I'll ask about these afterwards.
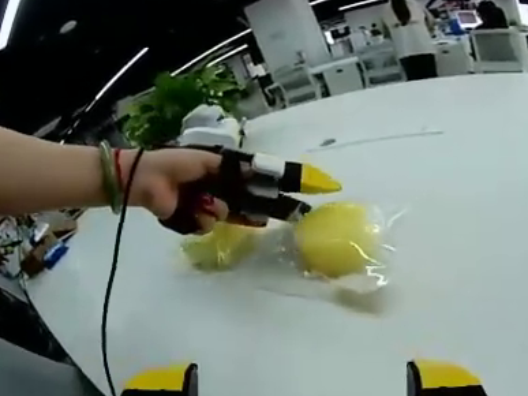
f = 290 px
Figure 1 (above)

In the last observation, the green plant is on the left.
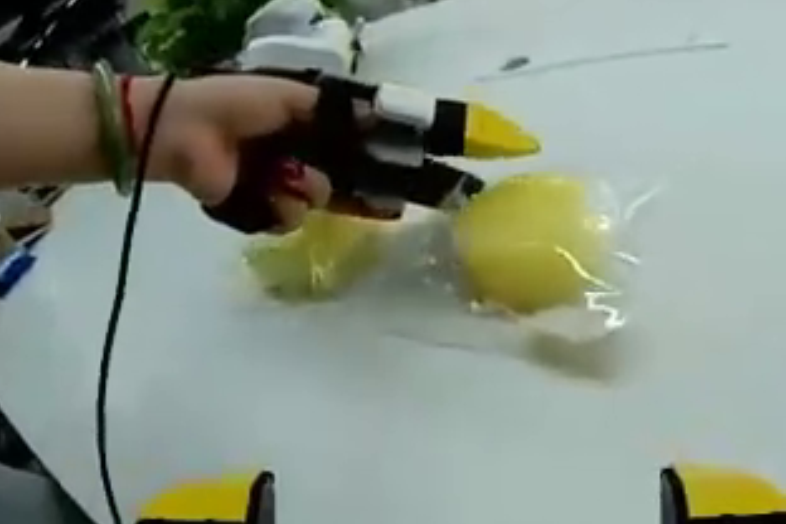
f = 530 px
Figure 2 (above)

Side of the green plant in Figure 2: left.
